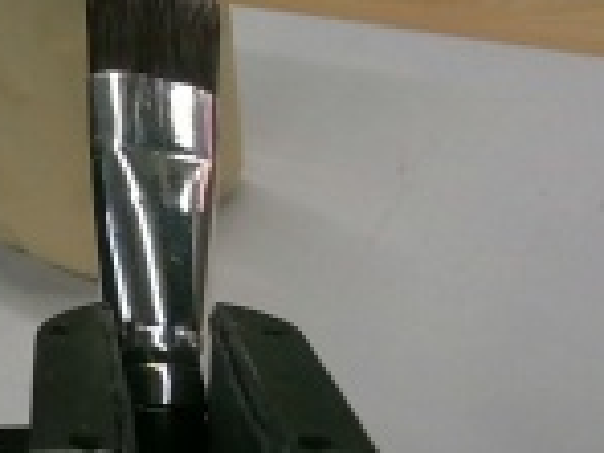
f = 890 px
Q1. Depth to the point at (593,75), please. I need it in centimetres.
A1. Approximately 37.6 cm

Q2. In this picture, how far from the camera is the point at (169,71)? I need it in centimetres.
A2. Approximately 10.1 cm

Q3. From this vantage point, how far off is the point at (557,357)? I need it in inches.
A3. Approximately 10.1 in

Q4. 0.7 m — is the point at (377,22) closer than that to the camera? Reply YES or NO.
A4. YES

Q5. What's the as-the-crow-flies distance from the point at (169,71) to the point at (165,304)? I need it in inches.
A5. Approximately 1.1 in

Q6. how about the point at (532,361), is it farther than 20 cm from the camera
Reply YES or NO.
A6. YES

